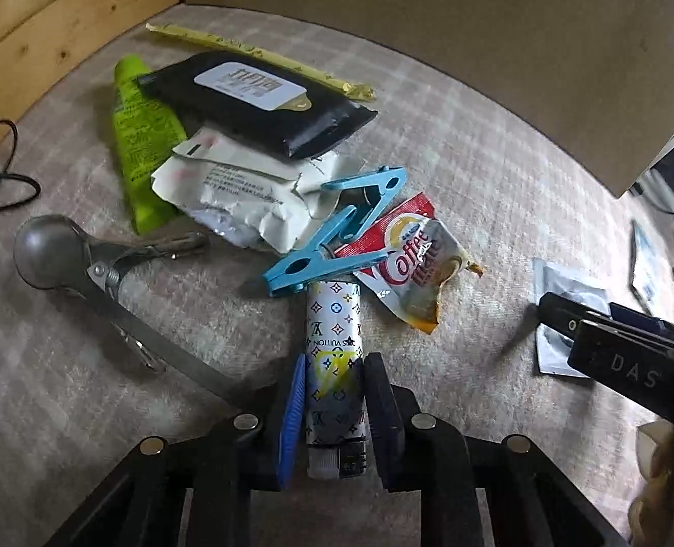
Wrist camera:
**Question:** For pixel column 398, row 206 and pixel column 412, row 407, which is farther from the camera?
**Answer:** pixel column 398, row 206

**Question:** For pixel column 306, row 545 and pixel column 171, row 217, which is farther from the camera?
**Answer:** pixel column 171, row 217

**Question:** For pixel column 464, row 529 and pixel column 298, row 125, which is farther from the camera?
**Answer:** pixel column 298, row 125

